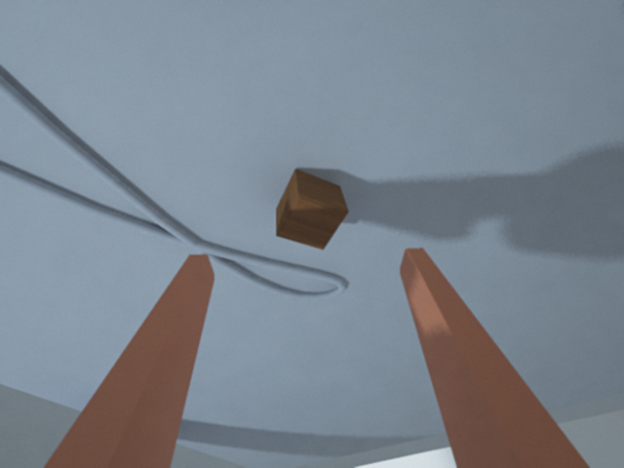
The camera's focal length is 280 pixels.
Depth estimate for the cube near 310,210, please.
15.5 centimetres.

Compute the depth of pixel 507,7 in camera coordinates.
13.1 centimetres.

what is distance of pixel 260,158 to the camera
16.7 centimetres.

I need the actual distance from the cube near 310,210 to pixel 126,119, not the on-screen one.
10.7 centimetres.

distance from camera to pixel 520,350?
37.0 centimetres.

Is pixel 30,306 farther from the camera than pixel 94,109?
Yes.

